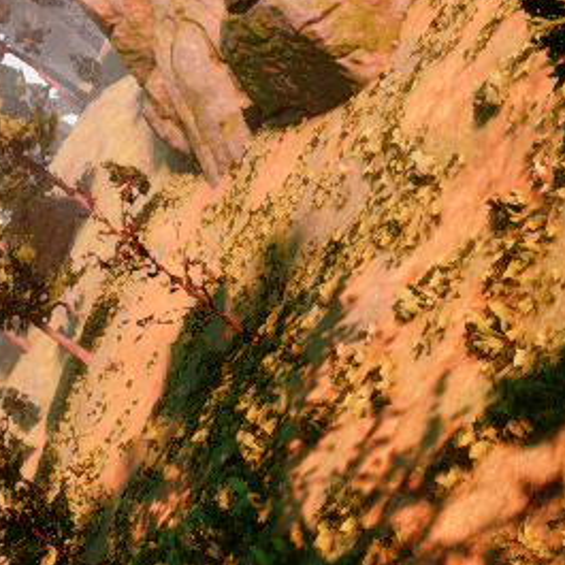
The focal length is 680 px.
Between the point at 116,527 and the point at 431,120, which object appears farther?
the point at 116,527

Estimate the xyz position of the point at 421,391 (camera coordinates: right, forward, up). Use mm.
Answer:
(1843, 10055, -1402)

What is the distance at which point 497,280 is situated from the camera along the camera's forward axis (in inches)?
388

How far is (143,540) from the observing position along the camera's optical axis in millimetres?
15544

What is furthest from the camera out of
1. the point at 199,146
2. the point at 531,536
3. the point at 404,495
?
the point at 199,146

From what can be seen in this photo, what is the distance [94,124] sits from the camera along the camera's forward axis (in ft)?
205

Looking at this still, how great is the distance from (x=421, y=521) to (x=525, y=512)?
152 cm

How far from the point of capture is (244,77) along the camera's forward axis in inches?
932

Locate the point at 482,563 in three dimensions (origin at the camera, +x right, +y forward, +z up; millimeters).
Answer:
(1823, 7201, -2560)

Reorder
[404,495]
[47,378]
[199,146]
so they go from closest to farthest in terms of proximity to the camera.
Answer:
1. [404,495]
2. [199,146]
3. [47,378]

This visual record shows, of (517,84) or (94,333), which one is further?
(94,333)

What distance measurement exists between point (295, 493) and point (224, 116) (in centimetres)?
1976

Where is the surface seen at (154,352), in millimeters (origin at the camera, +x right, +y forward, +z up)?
(-4752, 25133, -2408)

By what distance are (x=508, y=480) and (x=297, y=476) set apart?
15.2 ft

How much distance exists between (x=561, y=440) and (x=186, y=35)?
25.8m

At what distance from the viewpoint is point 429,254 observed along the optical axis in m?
12.5

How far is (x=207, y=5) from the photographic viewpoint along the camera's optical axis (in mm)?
28409

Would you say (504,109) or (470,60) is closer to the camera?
(504,109)

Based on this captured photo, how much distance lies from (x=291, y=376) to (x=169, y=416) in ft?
23.5

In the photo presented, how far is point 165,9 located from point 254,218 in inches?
543

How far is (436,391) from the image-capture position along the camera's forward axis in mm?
9736

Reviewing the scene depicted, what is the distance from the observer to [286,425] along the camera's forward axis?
43.5ft

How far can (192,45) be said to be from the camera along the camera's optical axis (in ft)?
93.2
